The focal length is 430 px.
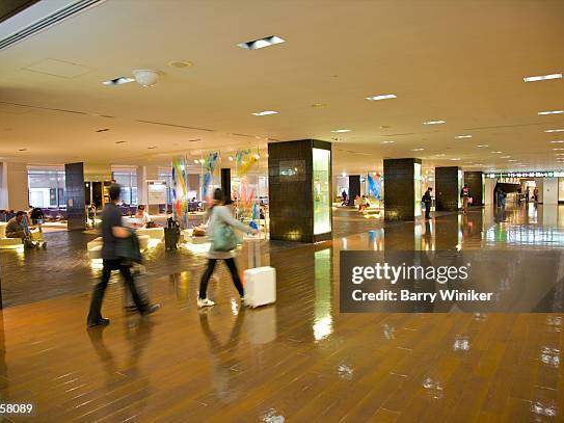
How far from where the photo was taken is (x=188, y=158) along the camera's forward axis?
18.6 metres

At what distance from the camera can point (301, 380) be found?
11.7 feet

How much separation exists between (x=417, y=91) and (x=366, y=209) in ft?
67.9

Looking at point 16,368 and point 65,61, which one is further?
point 65,61

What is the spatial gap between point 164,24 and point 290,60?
1635mm

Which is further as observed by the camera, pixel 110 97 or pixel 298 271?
pixel 298 271

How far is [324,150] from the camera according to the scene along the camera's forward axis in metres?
13.3

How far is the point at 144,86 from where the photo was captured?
19.9 ft

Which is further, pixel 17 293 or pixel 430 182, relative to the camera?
pixel 430 182

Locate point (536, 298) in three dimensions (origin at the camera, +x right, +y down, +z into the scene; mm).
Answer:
(3604, 1236, 6058)

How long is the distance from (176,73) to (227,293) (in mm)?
3312

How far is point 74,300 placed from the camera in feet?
21.0

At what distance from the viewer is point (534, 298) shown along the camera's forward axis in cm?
605

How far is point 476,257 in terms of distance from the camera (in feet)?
31.6

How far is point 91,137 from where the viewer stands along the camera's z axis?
1176cm

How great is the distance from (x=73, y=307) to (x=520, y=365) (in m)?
5.55

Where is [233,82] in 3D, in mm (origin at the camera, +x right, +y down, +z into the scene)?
(-683, -1804, 5997)

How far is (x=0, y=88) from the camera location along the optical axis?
613 cm

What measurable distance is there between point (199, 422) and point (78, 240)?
45.7ft

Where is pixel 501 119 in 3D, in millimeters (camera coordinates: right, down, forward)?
(4832, -2038, 9431)

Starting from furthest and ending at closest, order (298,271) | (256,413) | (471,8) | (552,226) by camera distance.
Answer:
(552,226)
(298,271)
(471,8)
(256,413)

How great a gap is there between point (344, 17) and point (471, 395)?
3.28 metres

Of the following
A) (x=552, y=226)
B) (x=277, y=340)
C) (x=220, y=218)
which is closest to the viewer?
(x=277, y=340)
